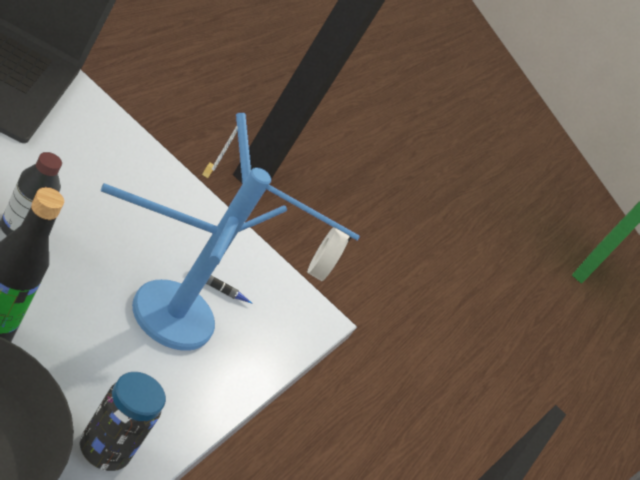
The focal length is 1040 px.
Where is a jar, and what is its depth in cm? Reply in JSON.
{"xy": [122, 421], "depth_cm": 111.8}
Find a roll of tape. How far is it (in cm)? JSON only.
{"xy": [328, 254], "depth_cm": 121.0}
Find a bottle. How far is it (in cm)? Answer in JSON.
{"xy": [26, 260], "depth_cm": 112.3}
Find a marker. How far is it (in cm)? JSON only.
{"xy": [226, 289], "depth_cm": 147.4}
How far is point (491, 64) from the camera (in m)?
4.606
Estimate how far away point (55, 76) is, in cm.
162.4
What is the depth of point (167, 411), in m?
1.282
